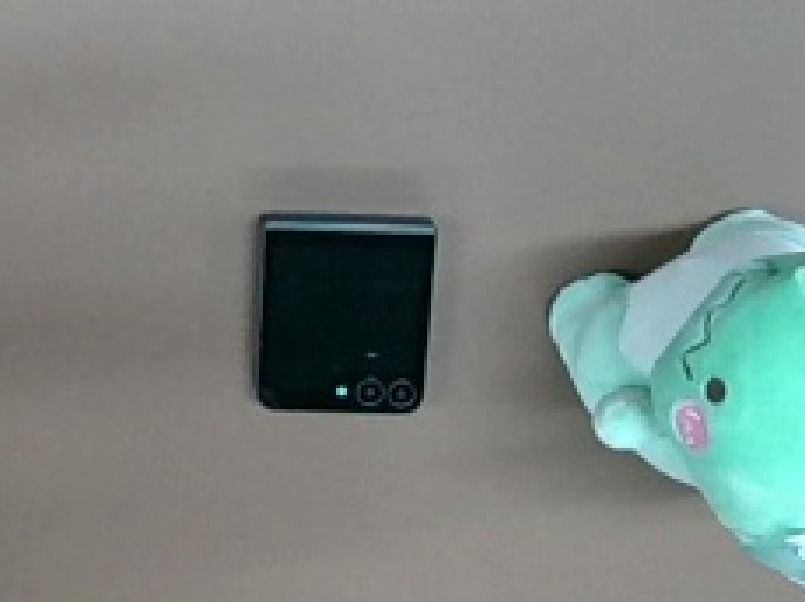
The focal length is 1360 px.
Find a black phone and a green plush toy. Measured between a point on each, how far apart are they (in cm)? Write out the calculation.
Black phone: pixel (341, 344), depth ≈ 56.4 cm
Green plush toy: pixel (792, 372), depth ≈ 40.0 cm
Offset in the image plane ≈ 11.9 cm
Depth offset = 56.4 - 40.0 = 16.4 cm
Straight-line distance = √(offset in the image plane² + depth offset²) = √(11.9² + 16.4²) = 20.3 cm
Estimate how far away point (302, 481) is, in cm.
58.8
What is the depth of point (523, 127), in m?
0.55
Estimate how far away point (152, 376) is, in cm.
57.7
